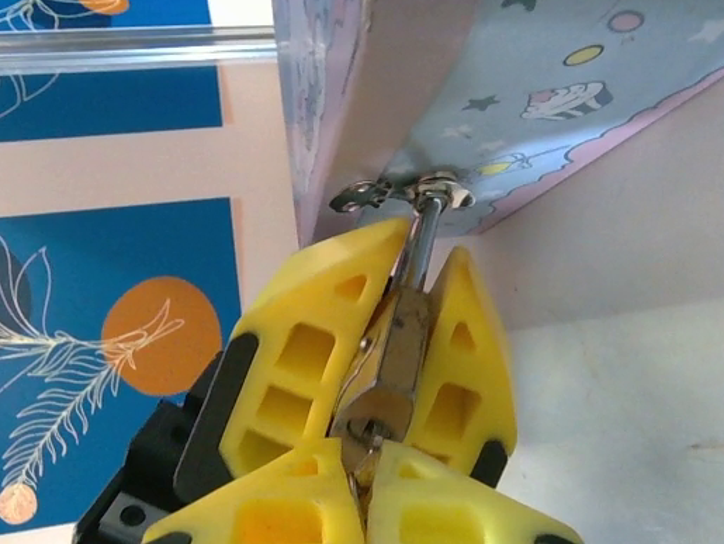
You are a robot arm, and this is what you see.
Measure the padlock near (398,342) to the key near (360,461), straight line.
0.023 m

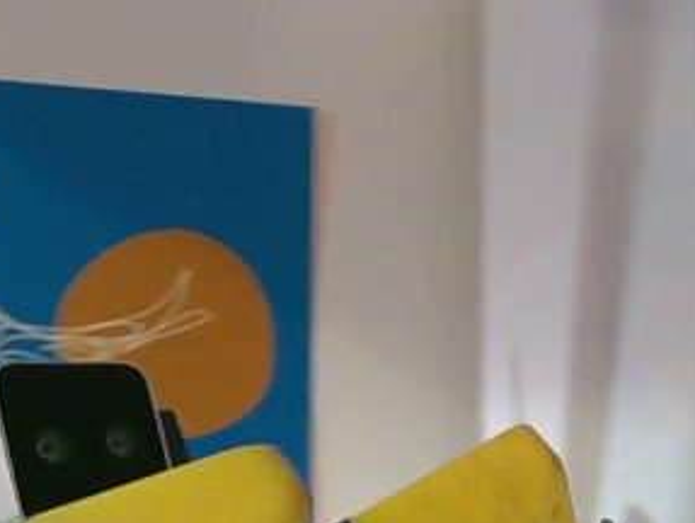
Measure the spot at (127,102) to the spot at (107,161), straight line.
0.049 m

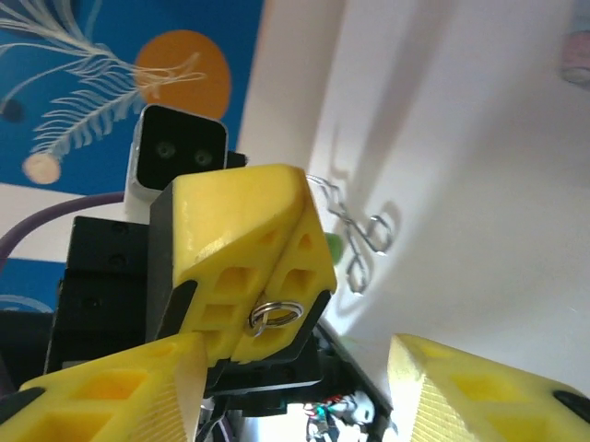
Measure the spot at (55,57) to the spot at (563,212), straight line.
0.688 m

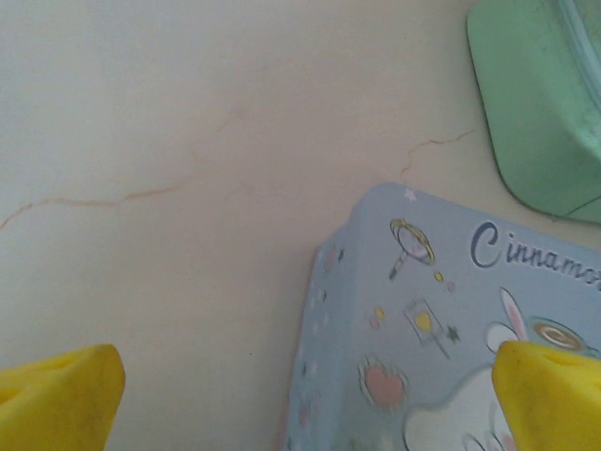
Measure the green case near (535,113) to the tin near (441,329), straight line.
0.194 m

